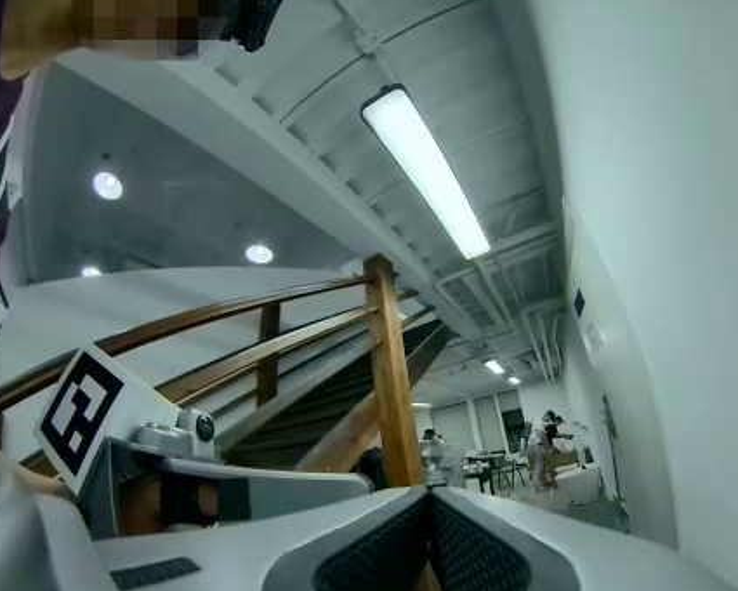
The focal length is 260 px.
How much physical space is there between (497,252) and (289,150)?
1.650 metres

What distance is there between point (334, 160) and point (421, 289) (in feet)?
4.298

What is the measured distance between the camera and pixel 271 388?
2.380 m

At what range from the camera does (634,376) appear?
0.756 meters

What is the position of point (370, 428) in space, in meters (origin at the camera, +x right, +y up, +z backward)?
(-0.013, -0.735, -1.340)

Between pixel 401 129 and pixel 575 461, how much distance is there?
583.3 centimetres

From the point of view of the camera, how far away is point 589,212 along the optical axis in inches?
36.75

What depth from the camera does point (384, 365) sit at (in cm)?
153.7

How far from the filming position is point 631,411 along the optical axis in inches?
32.23

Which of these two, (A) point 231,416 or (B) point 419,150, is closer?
(B) point 419,150

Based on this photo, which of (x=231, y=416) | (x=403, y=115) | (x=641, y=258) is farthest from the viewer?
(x=231, y=416)

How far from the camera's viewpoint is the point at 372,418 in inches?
54.80

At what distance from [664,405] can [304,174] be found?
195.0 cm

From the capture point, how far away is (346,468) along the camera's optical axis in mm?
1080

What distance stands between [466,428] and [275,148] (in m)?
4.864

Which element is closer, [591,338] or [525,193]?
[591,338]

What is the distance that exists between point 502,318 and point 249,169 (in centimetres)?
295.4

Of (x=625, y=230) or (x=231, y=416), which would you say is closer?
(x=625, y=230)

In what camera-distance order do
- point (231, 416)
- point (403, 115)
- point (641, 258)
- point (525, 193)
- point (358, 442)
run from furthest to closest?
point (231, 416), point (525, 193), point (358, 442), point (403, 115), point (641, 258)

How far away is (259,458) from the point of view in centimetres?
150.6

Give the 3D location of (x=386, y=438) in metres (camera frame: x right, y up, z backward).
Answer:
(0.073, -0.807, -1.334)

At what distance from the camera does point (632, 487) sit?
0.787 metres

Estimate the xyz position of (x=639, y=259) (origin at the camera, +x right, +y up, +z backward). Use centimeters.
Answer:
(87.2, 17.5, -58.8)
